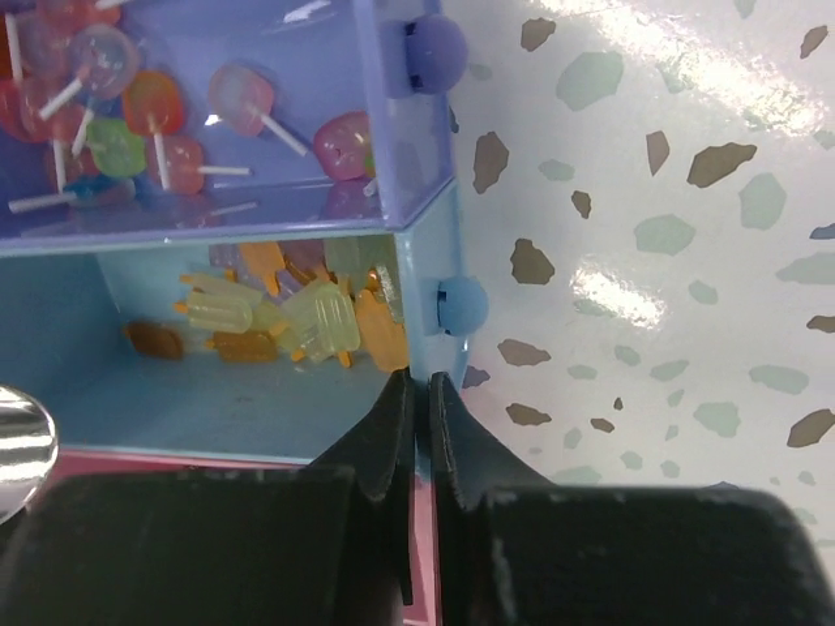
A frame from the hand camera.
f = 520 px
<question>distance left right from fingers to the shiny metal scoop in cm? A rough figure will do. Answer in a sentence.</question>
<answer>Laterally, the shiny metal scoop lies away from the gripper tips by 12 cm left.</answer>
